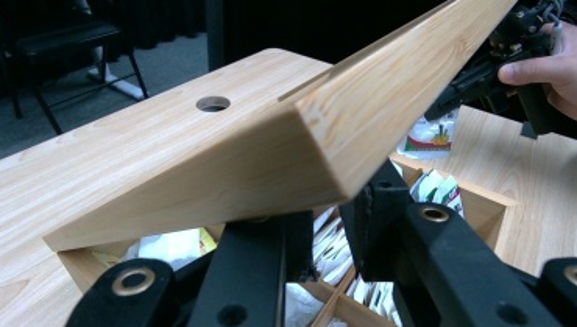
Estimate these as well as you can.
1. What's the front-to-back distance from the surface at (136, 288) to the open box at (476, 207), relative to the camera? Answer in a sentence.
The depth gap between the surface at (136, 288) and the farther open box at (476, 207) is 204 mm.
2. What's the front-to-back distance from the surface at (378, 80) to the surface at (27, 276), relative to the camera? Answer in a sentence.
The depth gap between the surface at (378, 80) and the farther surface at (27, 276) is 213 mm.
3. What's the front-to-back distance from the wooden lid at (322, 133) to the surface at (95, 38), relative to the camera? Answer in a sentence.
The depth gap between the wooden lid at (322, 133) and the farther surface at (95, 38) is 1464 mm.
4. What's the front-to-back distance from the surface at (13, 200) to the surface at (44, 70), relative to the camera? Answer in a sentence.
The depth gap between the surface at (13, 200) and the farther surface at (44, 70) is 1673 mm.
